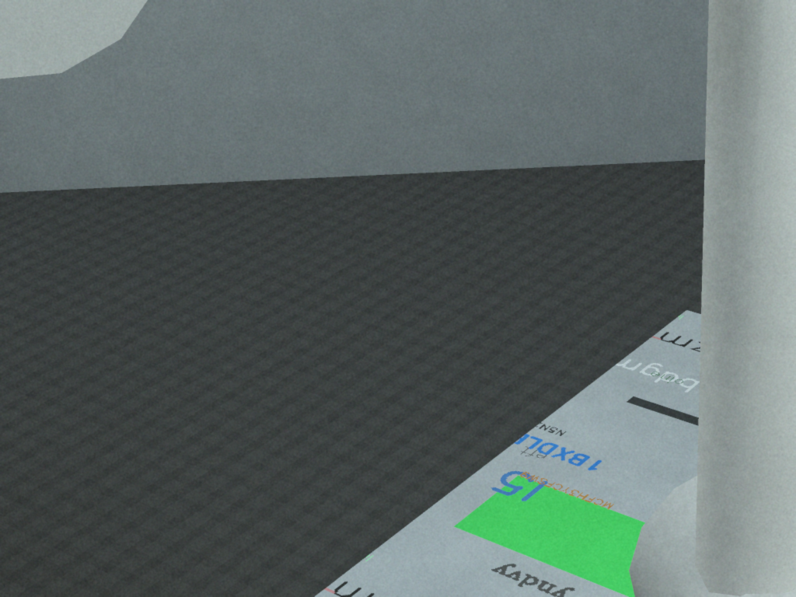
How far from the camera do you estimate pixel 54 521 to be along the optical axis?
92.91 inches

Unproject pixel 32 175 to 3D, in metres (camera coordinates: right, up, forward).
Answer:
(-0.692, 0.233, 3.351)

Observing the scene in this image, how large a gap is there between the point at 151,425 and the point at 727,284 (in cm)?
210.8

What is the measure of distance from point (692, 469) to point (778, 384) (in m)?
0.48

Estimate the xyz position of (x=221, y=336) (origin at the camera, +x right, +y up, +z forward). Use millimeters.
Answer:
(-281, -61, 2815)

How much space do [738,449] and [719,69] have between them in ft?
0.40

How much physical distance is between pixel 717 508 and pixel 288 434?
199.8cm

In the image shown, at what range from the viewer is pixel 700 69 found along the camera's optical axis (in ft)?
10.89

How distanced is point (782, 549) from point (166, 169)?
2879 mm

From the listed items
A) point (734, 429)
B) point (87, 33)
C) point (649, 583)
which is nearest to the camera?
point (87, 33)

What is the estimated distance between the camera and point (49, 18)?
18.27 inches

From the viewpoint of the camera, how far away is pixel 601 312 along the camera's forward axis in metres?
2.85

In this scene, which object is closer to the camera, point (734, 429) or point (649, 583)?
point (734, 429)

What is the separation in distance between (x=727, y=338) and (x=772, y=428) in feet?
0.10

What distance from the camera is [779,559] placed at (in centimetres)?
55.5

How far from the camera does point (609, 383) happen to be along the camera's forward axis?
3.560ft

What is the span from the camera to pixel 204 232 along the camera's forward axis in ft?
10.42

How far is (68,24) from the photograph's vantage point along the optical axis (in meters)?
0.47

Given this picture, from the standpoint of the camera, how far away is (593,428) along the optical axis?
1.04m

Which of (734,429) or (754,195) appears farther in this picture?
(734,429)

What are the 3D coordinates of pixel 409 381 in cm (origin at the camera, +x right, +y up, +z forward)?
(1.7, -12.5, 266.9)

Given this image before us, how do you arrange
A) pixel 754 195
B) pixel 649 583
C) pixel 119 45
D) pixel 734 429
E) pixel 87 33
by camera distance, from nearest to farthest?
pixel 87 33 < pixel 754 195 < pixel 734 429 < pixel 649 583 < pixel 119 45
